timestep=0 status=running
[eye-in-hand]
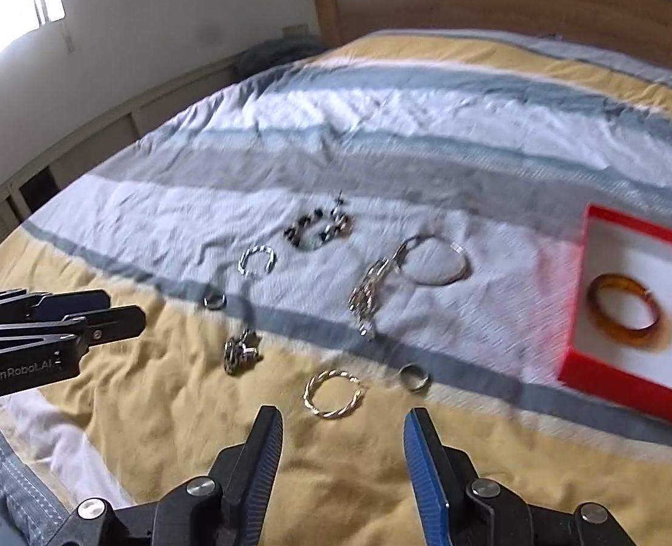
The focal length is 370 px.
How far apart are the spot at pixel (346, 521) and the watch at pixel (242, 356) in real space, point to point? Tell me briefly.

roughly 156 millimetres

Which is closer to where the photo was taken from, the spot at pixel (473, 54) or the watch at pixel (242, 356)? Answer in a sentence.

That's the watch at pixel (242, 356).

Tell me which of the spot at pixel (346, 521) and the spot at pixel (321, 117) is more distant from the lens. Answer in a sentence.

The spot at pixel (321, 117) is more distant.

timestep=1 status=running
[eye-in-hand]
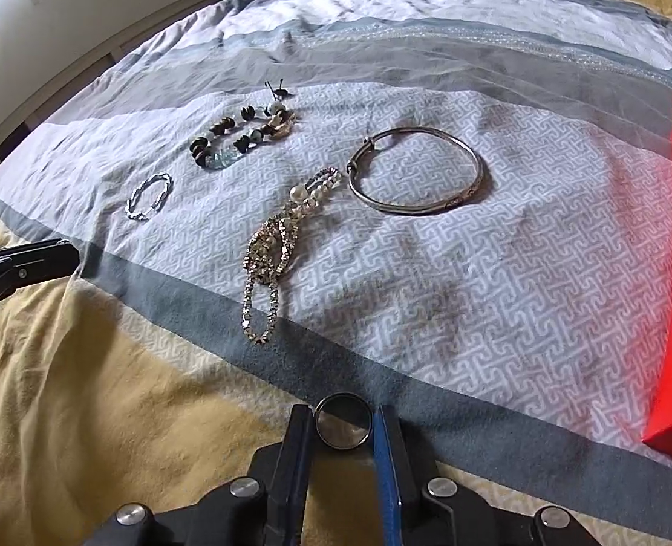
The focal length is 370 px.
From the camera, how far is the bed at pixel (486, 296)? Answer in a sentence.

That's 130 millimetres.

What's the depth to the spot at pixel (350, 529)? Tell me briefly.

91 millimetres or so.

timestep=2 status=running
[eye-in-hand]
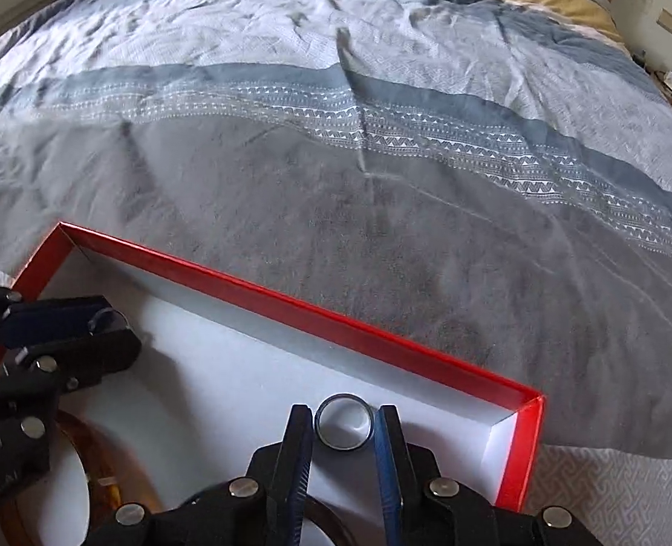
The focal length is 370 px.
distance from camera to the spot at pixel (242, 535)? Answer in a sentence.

The spot at pixel (242, 535) sits about 60 millimetres away.

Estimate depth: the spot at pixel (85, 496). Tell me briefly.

Roughly 101 millimetres.

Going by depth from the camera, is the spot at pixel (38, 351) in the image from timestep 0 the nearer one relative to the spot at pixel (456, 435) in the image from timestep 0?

yes

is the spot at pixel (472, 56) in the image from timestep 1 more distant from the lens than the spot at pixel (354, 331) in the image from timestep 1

yes

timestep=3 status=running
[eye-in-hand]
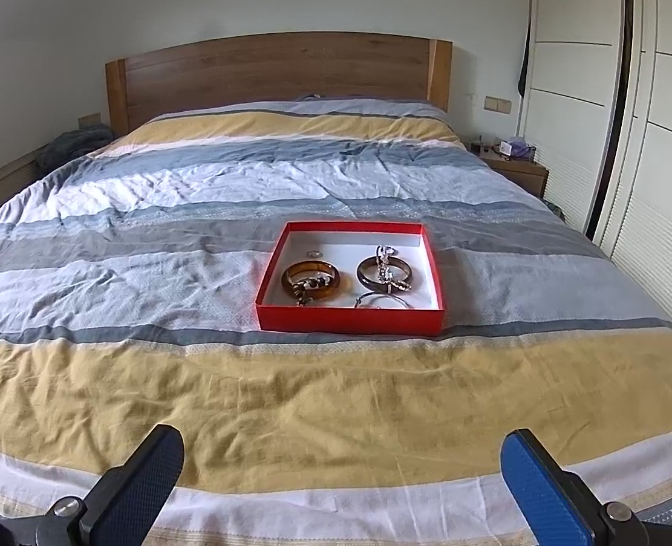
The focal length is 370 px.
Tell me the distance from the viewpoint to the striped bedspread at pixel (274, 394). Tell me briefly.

Roughly 332 millimetres from the viewpoint.

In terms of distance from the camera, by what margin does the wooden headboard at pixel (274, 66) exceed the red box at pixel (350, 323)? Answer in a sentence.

That's about 1319 millimetres.

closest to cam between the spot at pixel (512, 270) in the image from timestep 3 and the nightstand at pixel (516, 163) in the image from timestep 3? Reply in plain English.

Going with the spot at pixel (512, 270) in the image from timestep 3.

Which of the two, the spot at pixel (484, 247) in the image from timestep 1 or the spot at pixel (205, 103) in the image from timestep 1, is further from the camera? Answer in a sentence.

The more distant is the spot at pixel (205, 103) in the image from timestep 1.

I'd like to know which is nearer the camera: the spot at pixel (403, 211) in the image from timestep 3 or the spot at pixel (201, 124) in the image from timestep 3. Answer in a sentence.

It looks like the spot at pixel (403, 211) in the image from timestep 3 is nearer.

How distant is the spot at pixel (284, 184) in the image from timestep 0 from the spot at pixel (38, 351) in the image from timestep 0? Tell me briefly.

Looks like 428 millimetres.

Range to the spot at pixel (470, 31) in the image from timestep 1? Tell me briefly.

Looks like 335 millimetres.

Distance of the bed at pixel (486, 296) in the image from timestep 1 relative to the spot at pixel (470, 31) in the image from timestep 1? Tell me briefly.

About 362 millimetres apart.

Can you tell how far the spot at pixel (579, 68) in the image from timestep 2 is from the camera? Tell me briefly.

Close to 410 millimetres.

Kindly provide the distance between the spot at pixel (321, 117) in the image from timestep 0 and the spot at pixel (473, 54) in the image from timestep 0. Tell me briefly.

About 787 millimetres.

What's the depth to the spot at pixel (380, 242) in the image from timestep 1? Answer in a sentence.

The spot at pixel (380, 242) in the image from timestep 1 sits about 155 millimetres away.

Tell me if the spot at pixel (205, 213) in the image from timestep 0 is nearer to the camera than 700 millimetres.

yes

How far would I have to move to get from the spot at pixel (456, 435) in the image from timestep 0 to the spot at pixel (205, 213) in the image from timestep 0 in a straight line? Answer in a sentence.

It's about 423 millimetres.

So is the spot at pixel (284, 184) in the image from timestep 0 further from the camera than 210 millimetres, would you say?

yes

